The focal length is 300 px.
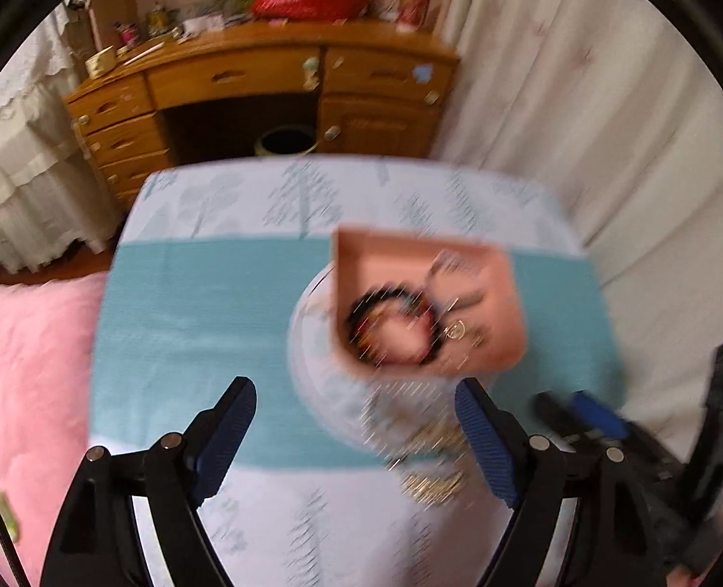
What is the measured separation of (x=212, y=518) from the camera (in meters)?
0.175

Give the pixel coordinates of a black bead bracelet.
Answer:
(361,310)

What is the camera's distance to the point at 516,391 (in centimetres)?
26.2

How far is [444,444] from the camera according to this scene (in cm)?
23.2

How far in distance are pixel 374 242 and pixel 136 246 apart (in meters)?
0.282

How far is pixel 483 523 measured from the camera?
19.9cm

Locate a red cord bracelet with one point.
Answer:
(418, 358)

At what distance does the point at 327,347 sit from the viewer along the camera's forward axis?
0.260m

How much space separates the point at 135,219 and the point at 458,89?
784 millimetres

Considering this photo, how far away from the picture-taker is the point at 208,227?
0.979 feet

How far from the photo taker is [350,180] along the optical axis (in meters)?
0.353

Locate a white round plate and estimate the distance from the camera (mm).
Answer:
(316,386), 243 mm

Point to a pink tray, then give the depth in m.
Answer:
[354,253], 0.292 m

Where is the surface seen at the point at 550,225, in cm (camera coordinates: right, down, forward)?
(29.1, -10.7, 38.0)

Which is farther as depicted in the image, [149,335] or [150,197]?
[150,197]

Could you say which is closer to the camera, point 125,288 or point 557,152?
point 125,288

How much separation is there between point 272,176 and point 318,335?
0.715 feet

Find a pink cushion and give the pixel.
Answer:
(24,386)

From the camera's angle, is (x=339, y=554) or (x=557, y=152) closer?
(x=339, y=554)

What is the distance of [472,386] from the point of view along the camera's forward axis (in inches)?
4.03

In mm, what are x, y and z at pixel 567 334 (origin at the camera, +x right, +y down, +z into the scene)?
(259, 49, 301)

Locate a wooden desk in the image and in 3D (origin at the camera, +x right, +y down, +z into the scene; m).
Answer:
(258,90), at (-0.266, -0.544, 0.611)
